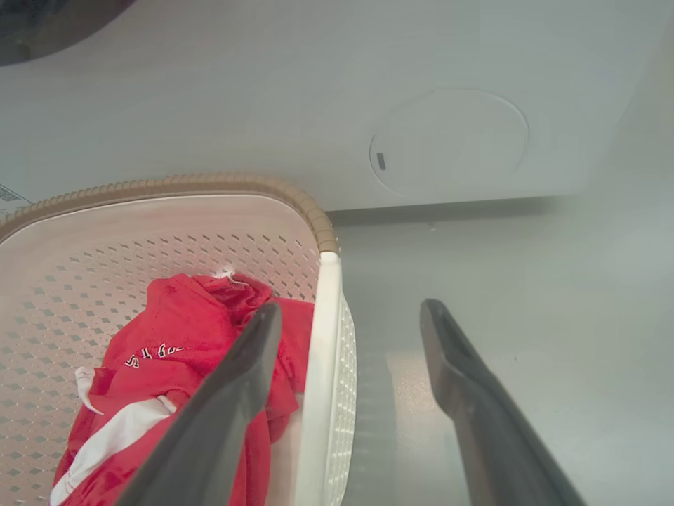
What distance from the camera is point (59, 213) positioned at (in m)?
0.225

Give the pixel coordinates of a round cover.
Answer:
[451,140]

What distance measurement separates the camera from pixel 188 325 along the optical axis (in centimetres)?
23.7

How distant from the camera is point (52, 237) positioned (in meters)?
0.235

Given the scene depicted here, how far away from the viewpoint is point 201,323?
237 mm
